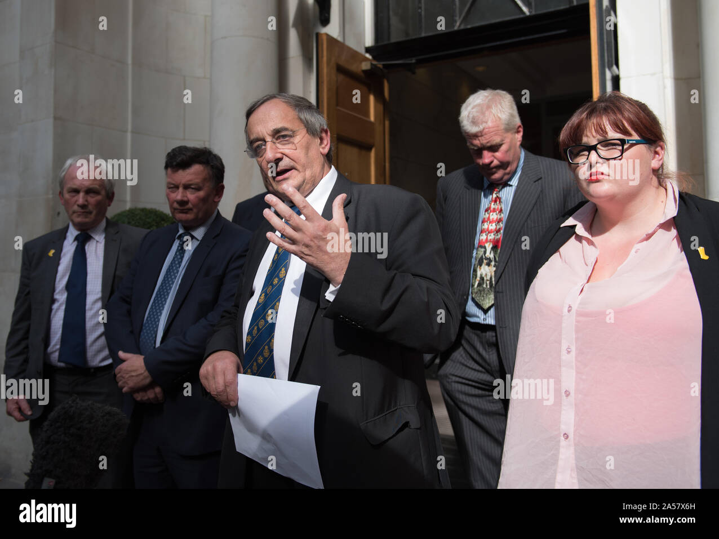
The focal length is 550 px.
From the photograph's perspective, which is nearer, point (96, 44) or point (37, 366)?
point (37, 366)

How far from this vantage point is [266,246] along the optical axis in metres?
2.07

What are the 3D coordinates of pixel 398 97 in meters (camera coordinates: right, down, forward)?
(0.56, -2.50, 8.04)

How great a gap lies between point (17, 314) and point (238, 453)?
7.94ft

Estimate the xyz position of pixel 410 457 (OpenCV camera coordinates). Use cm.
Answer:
(15, 54, 160)

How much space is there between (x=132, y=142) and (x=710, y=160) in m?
5.16

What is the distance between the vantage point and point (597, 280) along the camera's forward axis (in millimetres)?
1656

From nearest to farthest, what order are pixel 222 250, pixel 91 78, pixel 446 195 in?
pixel 222 250 → pixel 446 195 → pixel 91 78

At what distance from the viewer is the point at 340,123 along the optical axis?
540 centimetres

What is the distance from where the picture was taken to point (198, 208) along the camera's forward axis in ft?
9.30

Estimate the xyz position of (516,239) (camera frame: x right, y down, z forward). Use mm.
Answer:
(799, -154, 2806)

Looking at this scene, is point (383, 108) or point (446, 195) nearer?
point (446, 195)

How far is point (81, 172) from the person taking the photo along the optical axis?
3.37 meters

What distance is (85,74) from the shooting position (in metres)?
5.33

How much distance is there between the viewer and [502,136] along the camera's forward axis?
2859mm

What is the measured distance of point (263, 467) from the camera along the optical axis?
1.81 metres

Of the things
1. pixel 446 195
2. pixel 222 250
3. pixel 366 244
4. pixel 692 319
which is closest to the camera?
pixel 692 319

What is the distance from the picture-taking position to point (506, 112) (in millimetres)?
2876

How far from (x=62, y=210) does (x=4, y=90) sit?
156 centimetres

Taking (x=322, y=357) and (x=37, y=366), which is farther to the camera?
(x=37, y=366)

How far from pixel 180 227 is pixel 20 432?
352cm

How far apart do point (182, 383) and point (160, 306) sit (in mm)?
412

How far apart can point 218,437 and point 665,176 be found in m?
2.09
